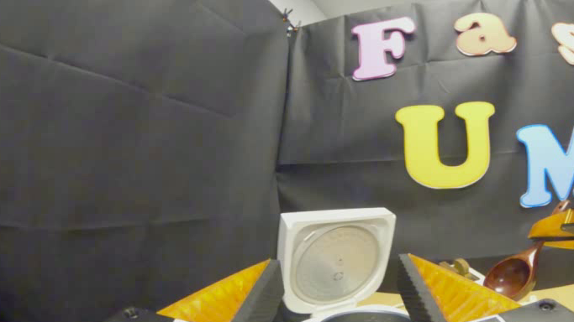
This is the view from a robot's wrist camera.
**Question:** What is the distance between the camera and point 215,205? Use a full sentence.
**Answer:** From the viewpoint of this photo, point 215,205 is 91.4 cm away.

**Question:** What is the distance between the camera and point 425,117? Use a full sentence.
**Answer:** In this image, the depth of point 425,117 is roughly 86.3 cm.

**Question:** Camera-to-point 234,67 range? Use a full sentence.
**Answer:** Point 234,67 is at a depth of 101.4 cm.

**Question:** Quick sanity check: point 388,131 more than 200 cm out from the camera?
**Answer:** No.

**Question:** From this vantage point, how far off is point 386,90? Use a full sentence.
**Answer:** The distance from the camera to point 386,90 is 99.2 cm.

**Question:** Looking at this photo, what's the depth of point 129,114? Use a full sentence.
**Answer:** The range from the camera to point 129,114 is 62.6 cm.

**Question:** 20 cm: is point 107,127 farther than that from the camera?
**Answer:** Yes.

